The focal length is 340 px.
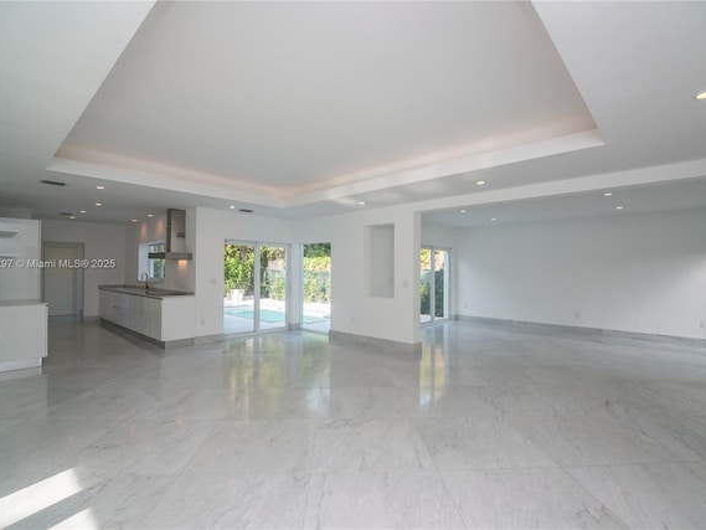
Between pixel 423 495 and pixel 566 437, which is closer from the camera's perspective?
pixel 423 495

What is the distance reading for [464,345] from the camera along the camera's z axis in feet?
21.8

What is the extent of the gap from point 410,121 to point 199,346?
213 inches

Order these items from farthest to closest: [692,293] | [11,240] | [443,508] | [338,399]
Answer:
1. [692,293]
2. [11,240]
3. [338,399]
4. [443,508]

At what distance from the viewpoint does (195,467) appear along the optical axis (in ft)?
8.09

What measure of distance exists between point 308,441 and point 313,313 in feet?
18.7

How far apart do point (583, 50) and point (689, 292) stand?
7361 millimetres

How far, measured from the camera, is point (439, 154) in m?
4.41

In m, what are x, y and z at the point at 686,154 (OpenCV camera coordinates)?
(3.40, -1.12, 3.48)

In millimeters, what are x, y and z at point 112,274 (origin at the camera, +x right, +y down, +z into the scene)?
(-6970, 287, 9935)

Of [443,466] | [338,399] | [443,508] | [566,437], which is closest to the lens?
[443,508]

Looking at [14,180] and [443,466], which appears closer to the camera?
[443,466]

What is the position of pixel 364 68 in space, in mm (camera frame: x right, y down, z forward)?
(84, -1475, 2578)

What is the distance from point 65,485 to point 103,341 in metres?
5.46

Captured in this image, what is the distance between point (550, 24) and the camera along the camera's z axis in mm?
1691

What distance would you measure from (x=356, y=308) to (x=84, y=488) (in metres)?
5.03

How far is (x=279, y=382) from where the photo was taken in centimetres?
432

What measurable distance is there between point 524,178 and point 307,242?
191 inches

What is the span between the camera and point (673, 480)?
2349mm

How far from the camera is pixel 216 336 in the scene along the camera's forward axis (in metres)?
6.81

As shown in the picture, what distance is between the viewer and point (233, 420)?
128 inches

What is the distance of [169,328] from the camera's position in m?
6.19

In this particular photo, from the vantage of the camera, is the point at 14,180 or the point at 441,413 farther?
the point at 14,180
